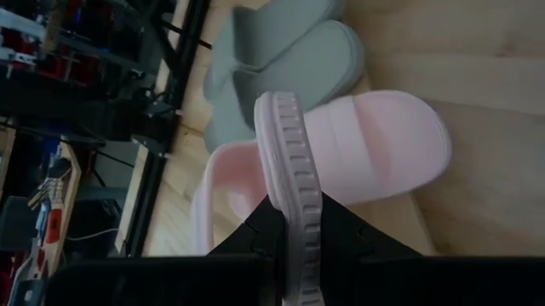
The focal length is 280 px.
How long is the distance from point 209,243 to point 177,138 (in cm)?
55.1

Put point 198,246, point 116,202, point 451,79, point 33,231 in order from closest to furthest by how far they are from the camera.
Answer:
point 198,246 < point 451,79 < point 33,231 < point 116,202

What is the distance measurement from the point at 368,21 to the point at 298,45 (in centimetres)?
10.3

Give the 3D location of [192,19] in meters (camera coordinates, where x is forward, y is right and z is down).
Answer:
(0.655, -0.195, -0.327)

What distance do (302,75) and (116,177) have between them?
375.1 centimetres

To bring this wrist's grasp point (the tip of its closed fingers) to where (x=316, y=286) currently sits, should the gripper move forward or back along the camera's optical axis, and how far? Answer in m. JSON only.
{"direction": "back", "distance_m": 0.025}

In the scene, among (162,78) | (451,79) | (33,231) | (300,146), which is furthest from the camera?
(33,231)

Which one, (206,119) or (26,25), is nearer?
(206,119)

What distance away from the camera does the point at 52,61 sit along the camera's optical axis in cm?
328.6

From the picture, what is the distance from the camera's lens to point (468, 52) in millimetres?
263

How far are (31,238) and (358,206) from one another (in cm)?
295.1

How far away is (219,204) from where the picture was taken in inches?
19.72

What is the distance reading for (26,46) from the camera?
6.452ft

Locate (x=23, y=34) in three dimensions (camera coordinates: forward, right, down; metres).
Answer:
(1.905, -1.748, -0.845)

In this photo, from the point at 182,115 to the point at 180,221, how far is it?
0.801 feet

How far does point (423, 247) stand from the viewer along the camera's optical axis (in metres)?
0.234

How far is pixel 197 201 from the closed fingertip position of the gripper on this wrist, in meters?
0.064

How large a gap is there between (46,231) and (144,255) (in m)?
1.634

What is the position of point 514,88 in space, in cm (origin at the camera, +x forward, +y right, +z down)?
(23.6, 20.8, -5.8)

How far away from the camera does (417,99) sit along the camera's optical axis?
0.229m

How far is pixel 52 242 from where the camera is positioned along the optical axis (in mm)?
1743

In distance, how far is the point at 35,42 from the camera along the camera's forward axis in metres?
1.979

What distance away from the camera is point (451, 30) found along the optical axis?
0.276 metres

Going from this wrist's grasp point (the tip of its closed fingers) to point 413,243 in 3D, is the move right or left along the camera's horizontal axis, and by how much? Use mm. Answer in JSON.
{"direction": "right", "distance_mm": 112}

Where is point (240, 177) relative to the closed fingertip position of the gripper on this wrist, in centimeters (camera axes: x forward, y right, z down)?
(3.7, -2.8, -0.7)

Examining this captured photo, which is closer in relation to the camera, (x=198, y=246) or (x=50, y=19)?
(x=198, y=246)

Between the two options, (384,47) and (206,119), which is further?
(206,119)
